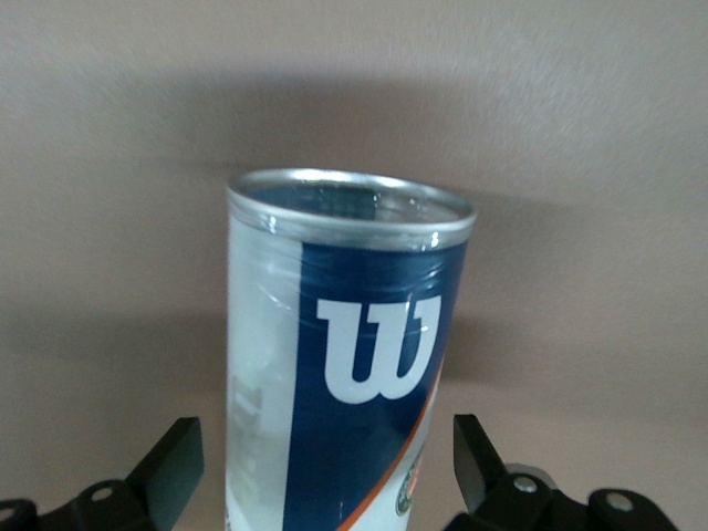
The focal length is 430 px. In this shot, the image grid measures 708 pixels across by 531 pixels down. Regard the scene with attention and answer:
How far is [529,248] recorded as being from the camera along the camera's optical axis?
0.546 ft

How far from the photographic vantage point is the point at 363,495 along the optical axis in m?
0.13

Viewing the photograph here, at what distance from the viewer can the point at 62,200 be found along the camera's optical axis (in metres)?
0.18

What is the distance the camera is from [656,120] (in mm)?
147

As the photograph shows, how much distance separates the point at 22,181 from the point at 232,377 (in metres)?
0.13

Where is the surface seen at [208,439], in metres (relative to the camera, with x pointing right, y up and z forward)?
(-0.075, -0.087, 0.215)

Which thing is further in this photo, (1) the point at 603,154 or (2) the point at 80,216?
(2) the point at 80,216

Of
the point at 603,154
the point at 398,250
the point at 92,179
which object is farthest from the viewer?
the point at 92,179

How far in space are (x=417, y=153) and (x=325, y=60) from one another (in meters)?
0.05

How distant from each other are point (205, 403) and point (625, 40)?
22.5 cm

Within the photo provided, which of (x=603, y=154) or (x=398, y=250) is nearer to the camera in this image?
(x=398, y=250)

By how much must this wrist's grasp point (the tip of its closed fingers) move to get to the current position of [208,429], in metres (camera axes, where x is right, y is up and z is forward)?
(-0.063, -0.021, 0.049)

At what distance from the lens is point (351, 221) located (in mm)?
98

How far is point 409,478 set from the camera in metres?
0.14

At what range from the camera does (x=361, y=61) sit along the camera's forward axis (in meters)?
0.15

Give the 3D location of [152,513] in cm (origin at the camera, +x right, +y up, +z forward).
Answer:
(-5.3, -6.4, 11.1)

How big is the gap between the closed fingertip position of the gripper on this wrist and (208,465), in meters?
0.10

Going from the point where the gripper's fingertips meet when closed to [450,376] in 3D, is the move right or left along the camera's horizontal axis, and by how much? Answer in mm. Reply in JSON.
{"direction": "right", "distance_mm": 52}

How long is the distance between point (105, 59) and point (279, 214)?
0.380 ft

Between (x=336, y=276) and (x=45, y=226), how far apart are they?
156mm

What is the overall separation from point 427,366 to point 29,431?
228mm

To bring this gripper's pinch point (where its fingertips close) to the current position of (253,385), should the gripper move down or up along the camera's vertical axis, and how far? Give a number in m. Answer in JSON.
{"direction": "up", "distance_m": 0.027}

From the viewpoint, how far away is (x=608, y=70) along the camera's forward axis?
14.3 centimetres

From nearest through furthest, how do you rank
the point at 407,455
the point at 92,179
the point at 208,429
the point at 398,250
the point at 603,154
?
the point at 398,250 → the point at 407,455 → the point at 603,154 → the point at 92,179 → the point at 208,429

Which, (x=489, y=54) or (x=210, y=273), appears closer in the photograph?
(x=489, y=54)

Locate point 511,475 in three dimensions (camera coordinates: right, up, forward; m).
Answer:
(0.040, -0.054, 0.110)

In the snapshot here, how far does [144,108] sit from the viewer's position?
6.40 inches
